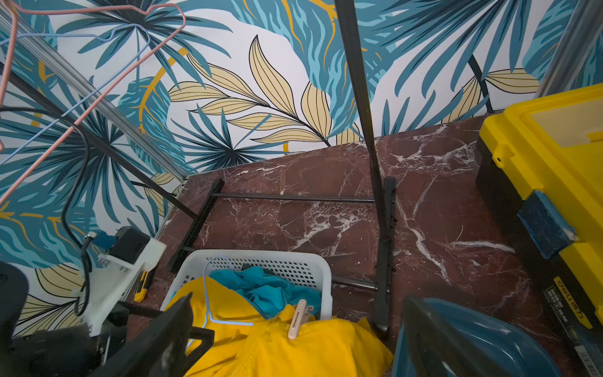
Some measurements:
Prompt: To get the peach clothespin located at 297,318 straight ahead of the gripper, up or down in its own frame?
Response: down

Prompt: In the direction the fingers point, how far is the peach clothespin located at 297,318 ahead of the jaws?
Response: 0.138m

